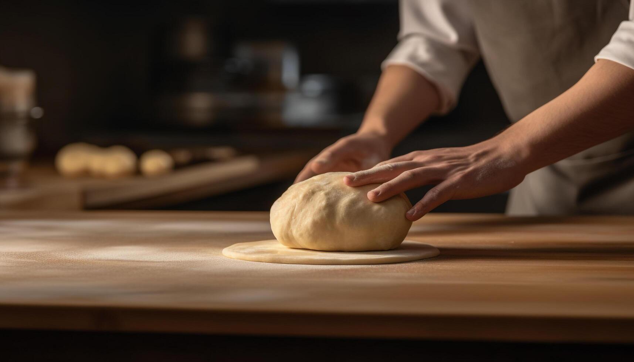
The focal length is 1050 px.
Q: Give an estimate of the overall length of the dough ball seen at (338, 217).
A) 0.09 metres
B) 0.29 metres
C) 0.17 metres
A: C
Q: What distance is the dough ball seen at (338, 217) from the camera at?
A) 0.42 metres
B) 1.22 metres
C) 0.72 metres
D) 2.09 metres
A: B
